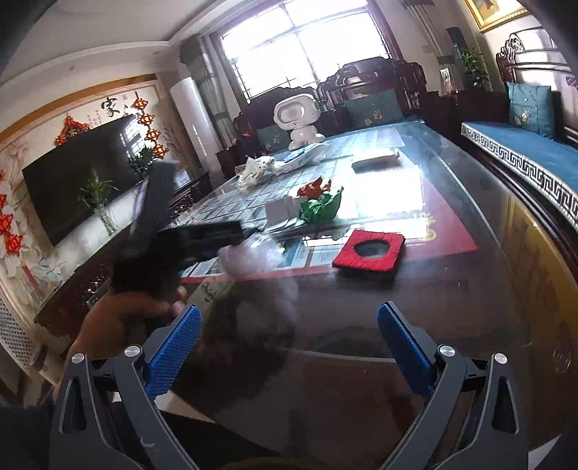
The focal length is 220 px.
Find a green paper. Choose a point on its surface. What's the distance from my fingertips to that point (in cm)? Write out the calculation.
Where the fingertips would meet: pixel (289, 304), depth ≈ 12.9 cm
Green paper: pixel (316, 211), depth ≈ 31.1 cm
Ahead = object depth − fingertip depth = 31.1 − 12.9 = 18.2 cm
Right of the fingertips ≈ 3.9 cm
Down from the fingertips ≈ -8.2 cm
Distance = √(ahead² + right² + down²) = √(18.2² + 3.9² + (-8.2)²) = 20.3 cm
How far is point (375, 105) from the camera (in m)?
1.63
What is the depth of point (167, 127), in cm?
220.4
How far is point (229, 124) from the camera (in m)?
2.43
